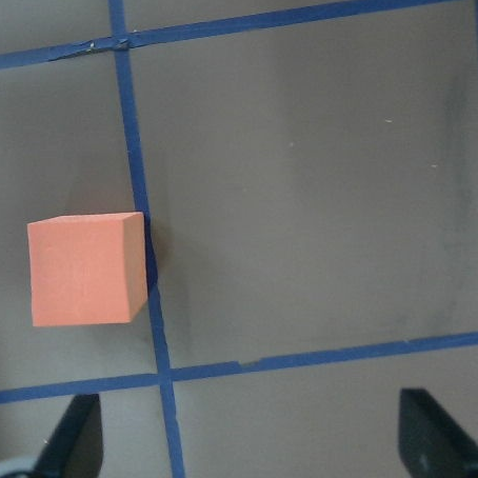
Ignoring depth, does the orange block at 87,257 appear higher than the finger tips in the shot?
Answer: yes
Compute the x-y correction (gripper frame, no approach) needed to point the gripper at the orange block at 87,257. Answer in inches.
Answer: left: 3 inches / up: 1 inch
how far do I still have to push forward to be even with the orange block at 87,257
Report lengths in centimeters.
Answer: 13 centimeters
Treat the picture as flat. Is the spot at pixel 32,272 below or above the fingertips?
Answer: above
